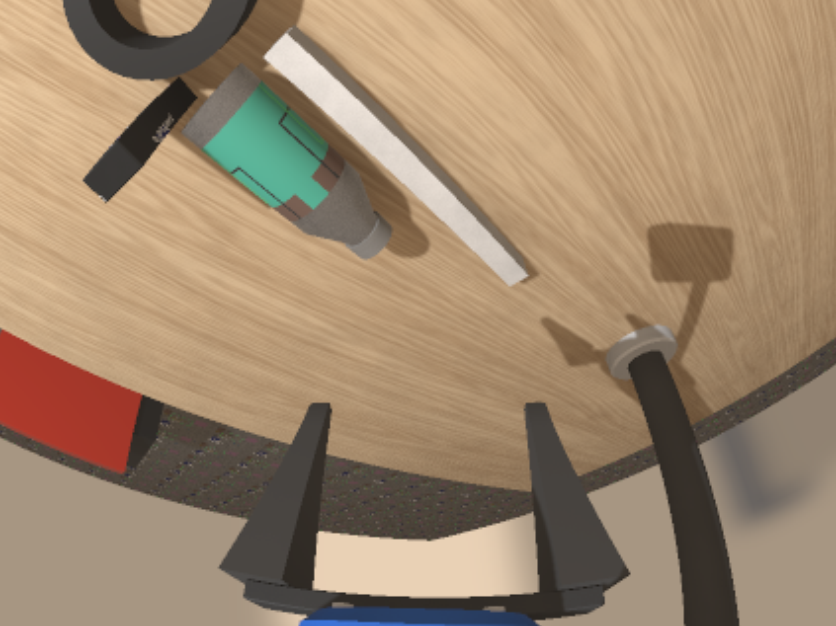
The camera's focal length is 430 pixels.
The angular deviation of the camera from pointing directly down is 51 deg.
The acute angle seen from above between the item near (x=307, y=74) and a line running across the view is 51 deg.
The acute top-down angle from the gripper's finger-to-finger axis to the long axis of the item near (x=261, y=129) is 57 deg.
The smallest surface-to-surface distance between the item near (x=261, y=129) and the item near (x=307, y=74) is 0.011 m.
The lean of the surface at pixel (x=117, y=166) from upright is 90 deg.
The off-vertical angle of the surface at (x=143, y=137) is 0 deg.
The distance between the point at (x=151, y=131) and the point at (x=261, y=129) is 0.058 m.
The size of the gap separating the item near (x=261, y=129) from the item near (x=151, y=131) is 0.005 m.
